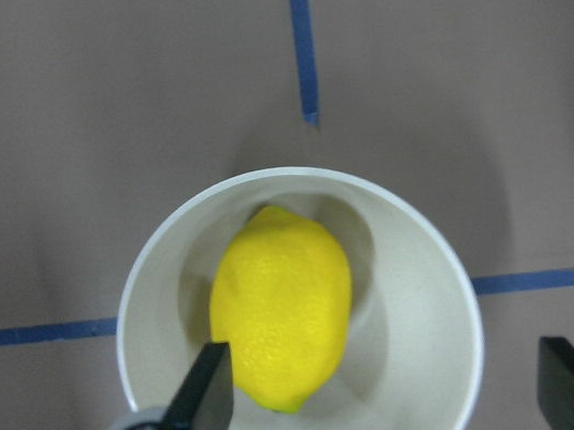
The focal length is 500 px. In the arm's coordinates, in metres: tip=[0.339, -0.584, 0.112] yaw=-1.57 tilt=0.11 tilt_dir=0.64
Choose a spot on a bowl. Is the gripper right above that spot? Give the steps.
Bowl: at (408, 375)
Going straight down, the gripper lands at: (381, 273)
Error right in the image ≈ 0.012 m
Error up in the image ≈ -0.045 m
Image right, in the arm's axes = (cos(yaw), sin(yaw)) = (cos(-1.57), sin(-1.57)) = (0.001, -1.000)
Image up, in the arm's axes = (-sin(yaw), cos(yaw)) = (1.000, 0.001)
Move = error right × image right + error up × image up = 0.012 × (0.001, -1.000) + (-0.045) × (1.000, 0.001) = (-0.045, -0.012) m
New position = tip + move = (0.339, -0.584) + (-0.045, -0.012) = (0.294, -0.596) m
Length of the move = √((-0.045)² + (-0.012)²) = 0.047 m
Lined up (within 0.02 m)? 0.047 ≥ 0.02, so no
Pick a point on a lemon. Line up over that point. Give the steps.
Lemon: at (280, 302)
Going straight down, the gripper lands at: (381, 273)
Error right in the image ≈ -0.044 m
Error up in the image ≈ 0.000 m
Image right, in the arm's axes = (cos(yaw), sin(yaw)) = (cos(-1.57), sin(-1.57)) = (0.001, -1.000)
Image up, in the arm's axes = (-sin(yaw), cos(yaw)) = (1.000, 0.001)
Move = error right × image right + error up × image up = -0.044 × (0.001, -1.000) + 0.000 × (1.000, 0.001) = (0.000, 0.044) m
New position = tip + move = (0.339, -0.584) + (0.000, 0.044) = (0.339, -0.540) m
Length of the move = √(0.000² + 0.044²) = 0.044 m
Lined up to begin with (within 0.02 m)? 0.044 ≥ 0.02, so no
